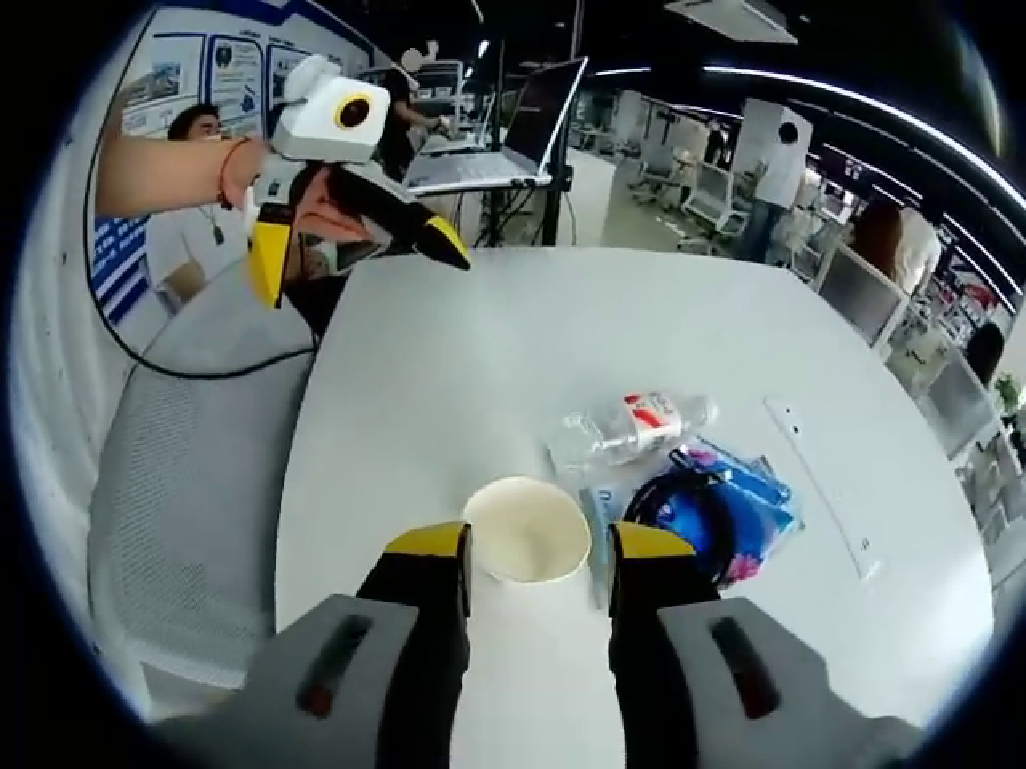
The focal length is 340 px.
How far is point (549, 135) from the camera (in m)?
0.475
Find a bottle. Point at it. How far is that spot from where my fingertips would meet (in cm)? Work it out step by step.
Where the fingertips would meet: at (558, 512), depth ≈ 12.8 cm
Bottle: at (611, 433), depth ≈ 27.5 cm
Forward = object depth - fingertip depth = 27.5 - 12.8 = 14.7 cm
Right of the fingertips ≈ 5.7 cm
Down from the fingertips ≈ -0.6 cm
Total distance = √(forward² + right² + down²) = √(14.7² + 5.7² + (-0.6)²) = 15.8 cm
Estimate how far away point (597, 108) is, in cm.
412.2
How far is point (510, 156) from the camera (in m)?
0.643
